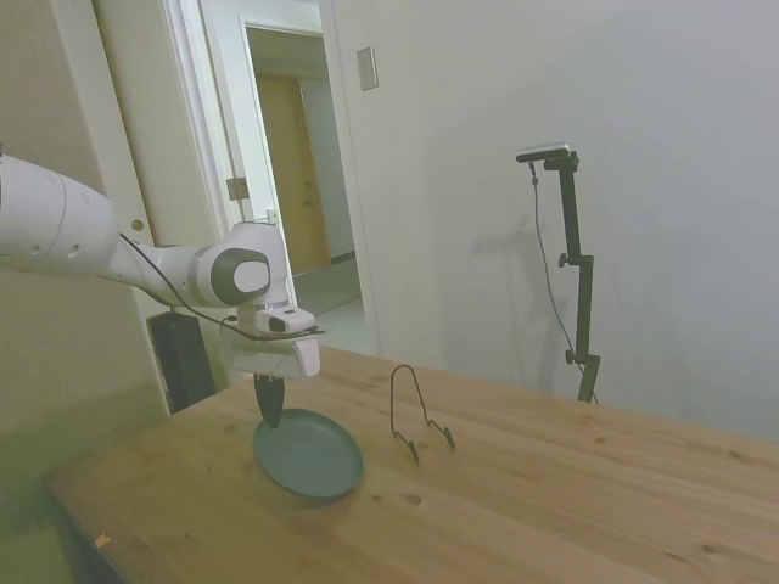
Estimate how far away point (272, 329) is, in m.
0.759
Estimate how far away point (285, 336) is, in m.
0.758
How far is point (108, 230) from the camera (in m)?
0.510
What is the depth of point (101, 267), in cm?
52.3
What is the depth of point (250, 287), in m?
0.702
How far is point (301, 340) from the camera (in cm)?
75.5
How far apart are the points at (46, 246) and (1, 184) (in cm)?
7.0
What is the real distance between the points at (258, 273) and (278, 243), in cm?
7.9
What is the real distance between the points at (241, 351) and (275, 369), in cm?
7.9
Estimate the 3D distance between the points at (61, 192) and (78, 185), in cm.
2.1
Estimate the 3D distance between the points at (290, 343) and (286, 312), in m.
0.052
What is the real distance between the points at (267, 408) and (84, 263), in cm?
41.7
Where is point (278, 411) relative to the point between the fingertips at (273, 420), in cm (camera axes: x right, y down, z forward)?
1.0, -1.6, -0.6
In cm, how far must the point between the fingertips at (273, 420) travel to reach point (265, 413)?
2.1
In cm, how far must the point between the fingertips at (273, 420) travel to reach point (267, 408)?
2.7
